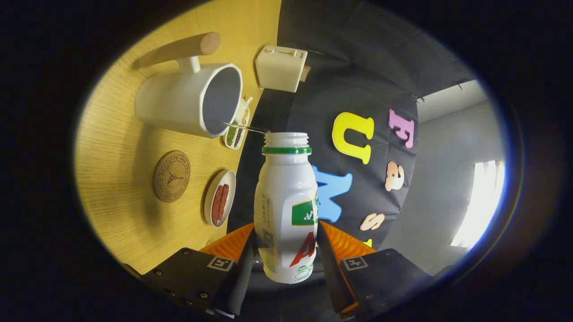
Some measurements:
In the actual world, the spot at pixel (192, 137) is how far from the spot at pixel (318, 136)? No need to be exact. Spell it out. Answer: sixty-two centimetres
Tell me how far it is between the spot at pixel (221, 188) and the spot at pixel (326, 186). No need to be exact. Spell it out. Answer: fifty-four centimetres
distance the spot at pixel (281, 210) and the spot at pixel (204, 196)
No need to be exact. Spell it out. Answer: twenty-nine centimetres
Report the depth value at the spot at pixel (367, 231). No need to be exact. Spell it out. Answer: eighty-one centimetres
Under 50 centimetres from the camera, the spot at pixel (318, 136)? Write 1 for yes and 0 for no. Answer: 0
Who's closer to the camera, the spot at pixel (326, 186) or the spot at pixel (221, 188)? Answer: the spot at pixel (221, 188)
